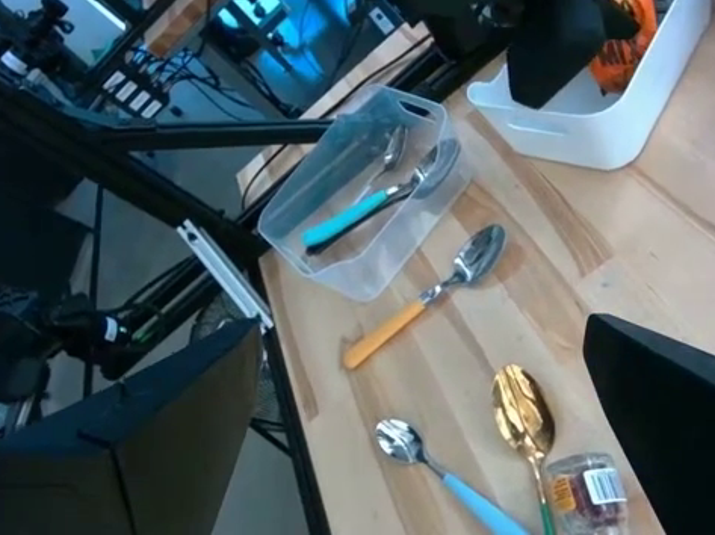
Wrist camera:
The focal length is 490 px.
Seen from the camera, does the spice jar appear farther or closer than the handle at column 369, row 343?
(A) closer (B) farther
A
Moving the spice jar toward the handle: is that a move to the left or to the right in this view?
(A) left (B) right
A
